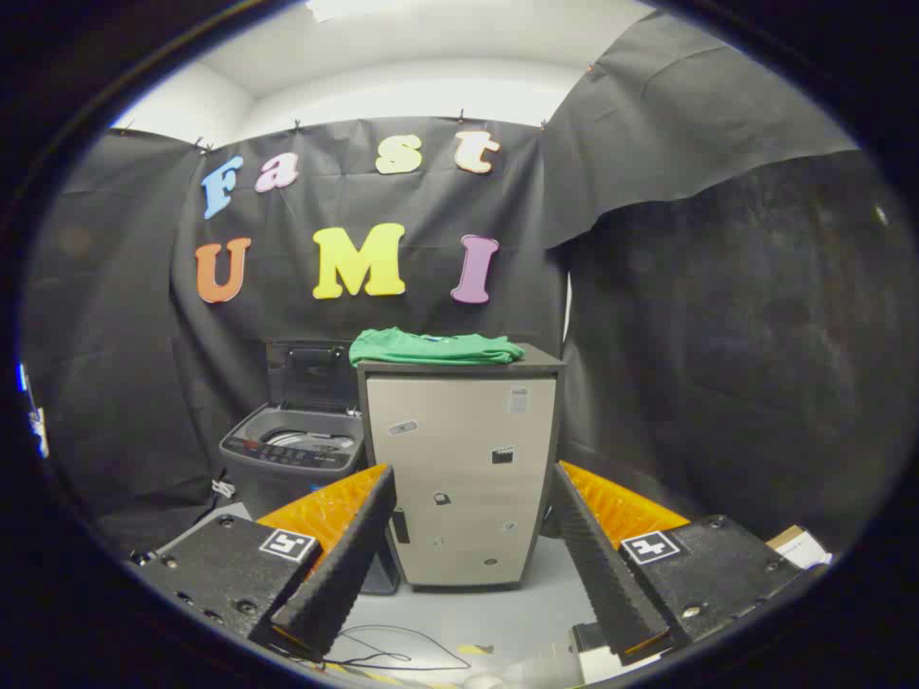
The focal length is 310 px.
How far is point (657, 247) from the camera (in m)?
0.69
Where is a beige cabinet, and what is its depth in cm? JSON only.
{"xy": [461, 478], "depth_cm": 58.1}
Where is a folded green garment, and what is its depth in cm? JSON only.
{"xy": [433, 346], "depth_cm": 57.5}
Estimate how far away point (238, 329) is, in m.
0.98
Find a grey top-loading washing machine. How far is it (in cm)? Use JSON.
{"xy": [291, 450], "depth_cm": 58.5}
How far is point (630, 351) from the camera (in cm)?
87.0
